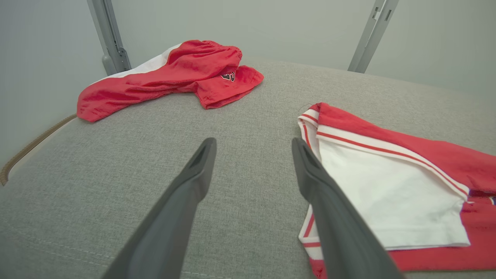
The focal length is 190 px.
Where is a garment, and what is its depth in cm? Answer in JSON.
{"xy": [197, 68], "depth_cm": 31.3}
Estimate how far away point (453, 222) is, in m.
0.17
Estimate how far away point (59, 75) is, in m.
0.52
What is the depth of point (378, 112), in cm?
30.7
